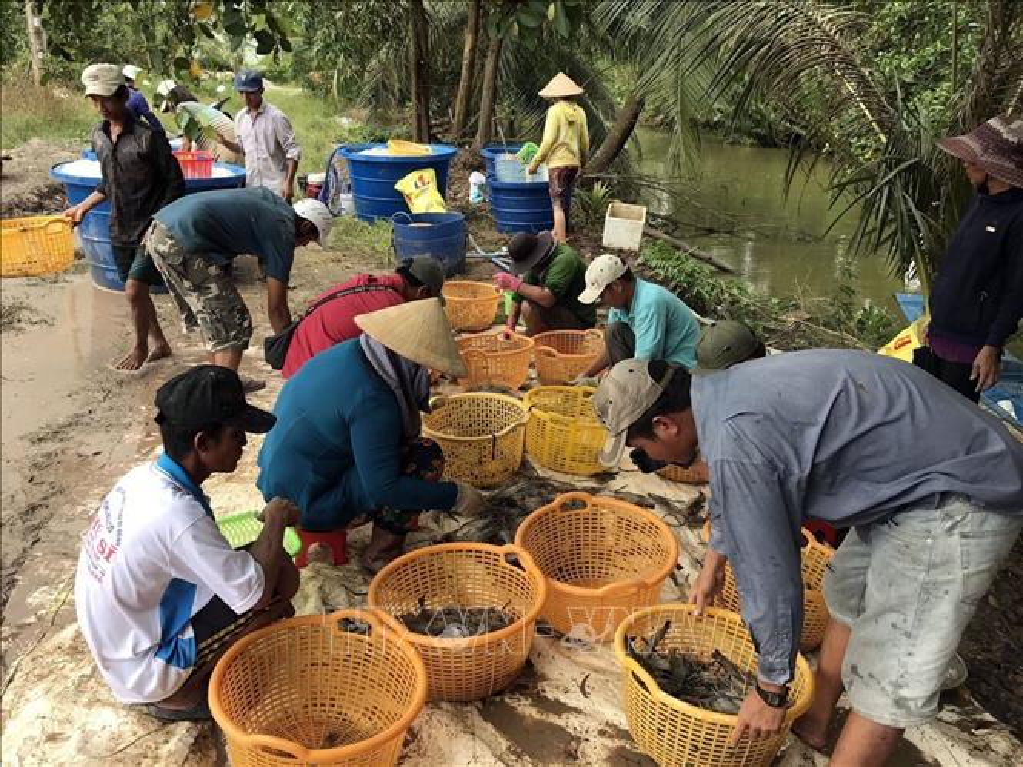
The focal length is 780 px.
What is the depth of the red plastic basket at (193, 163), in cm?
611.7
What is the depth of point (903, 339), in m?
3.947
